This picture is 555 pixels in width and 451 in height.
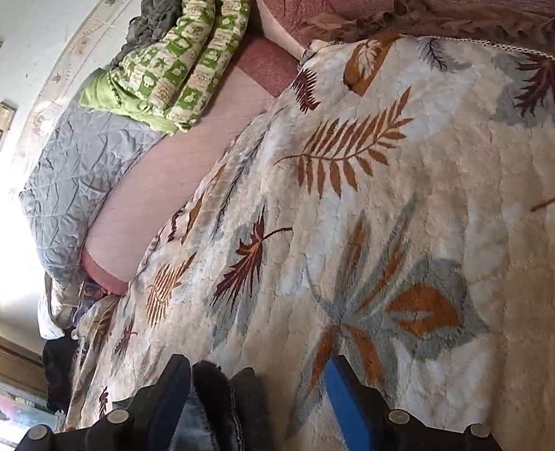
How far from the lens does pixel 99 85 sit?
0.547m

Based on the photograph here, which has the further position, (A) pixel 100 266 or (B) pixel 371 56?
(A) pixel 100 266

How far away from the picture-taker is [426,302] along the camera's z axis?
0.491 feet

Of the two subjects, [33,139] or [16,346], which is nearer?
[33,139]

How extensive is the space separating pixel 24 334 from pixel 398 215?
5.745 ft

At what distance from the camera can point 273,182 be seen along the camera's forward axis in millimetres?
355

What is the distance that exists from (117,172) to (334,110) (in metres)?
0.529

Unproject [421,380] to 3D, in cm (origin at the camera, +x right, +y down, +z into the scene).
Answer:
(7.9, 7.7, 12.5)

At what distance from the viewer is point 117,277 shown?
2.389 ft

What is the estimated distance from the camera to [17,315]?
0.992 m

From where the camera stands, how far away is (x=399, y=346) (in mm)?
147

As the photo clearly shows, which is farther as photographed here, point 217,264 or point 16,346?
point 16,346

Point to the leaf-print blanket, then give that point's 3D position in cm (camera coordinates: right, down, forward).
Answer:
(463, 196), at (12.4, -2.6, 16.6)

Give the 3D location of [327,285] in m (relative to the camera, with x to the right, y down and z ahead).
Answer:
(0.038, 0.044, 0.213)

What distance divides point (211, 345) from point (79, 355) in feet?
2.707

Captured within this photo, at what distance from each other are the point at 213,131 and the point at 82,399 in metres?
0.762

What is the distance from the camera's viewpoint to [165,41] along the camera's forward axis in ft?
1.487

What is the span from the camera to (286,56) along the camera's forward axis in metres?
0.603
